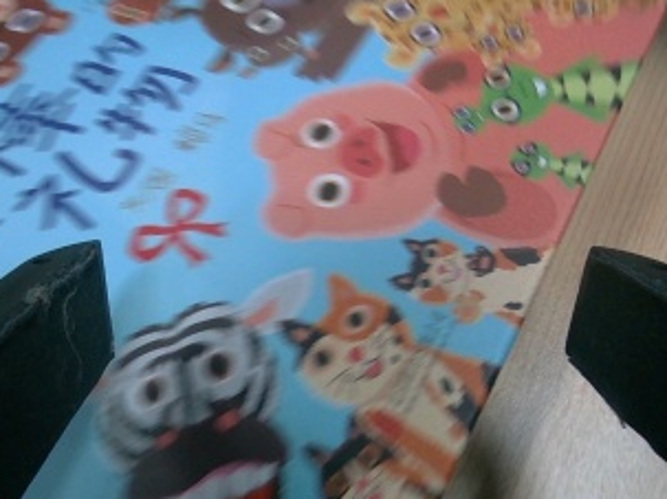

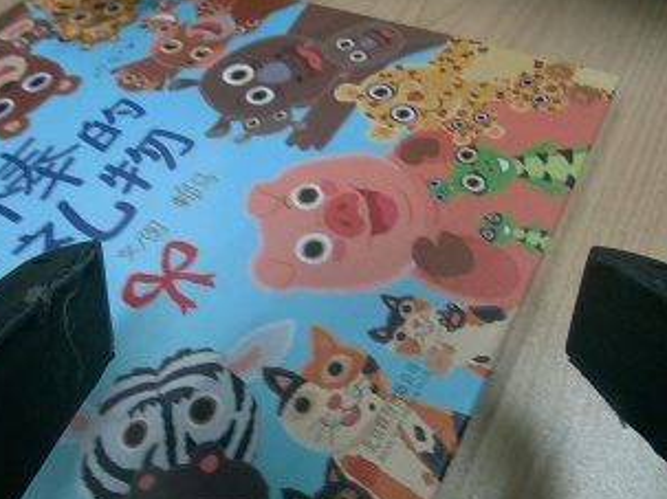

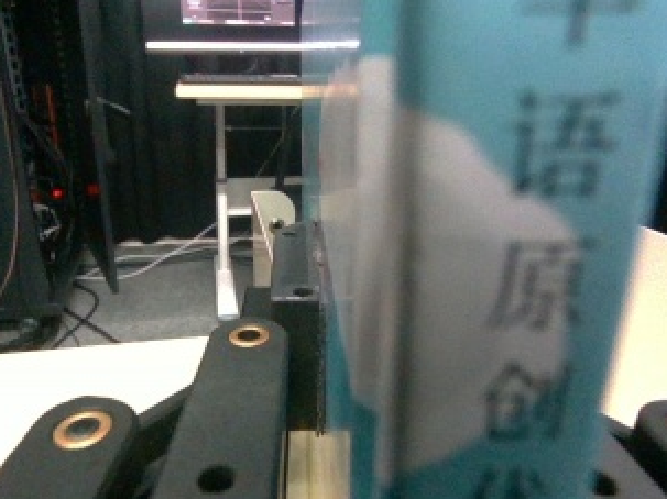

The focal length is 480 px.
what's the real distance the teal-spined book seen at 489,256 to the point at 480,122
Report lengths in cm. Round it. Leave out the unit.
1

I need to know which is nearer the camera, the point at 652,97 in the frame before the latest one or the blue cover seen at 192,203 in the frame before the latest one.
blue cover seen at 192,203 in the frame before the latest one

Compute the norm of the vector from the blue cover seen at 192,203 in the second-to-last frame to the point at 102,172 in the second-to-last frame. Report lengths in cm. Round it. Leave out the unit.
4

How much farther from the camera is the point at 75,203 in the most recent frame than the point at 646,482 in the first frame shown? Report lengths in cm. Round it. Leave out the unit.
157

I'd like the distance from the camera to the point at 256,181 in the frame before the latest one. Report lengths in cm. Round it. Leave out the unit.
15

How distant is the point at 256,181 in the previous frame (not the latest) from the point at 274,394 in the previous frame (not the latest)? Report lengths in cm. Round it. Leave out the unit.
7

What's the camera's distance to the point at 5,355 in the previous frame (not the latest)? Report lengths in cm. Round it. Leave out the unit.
6

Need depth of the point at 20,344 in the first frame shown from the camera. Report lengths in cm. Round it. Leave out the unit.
6

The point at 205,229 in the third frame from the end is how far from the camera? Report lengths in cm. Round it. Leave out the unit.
12

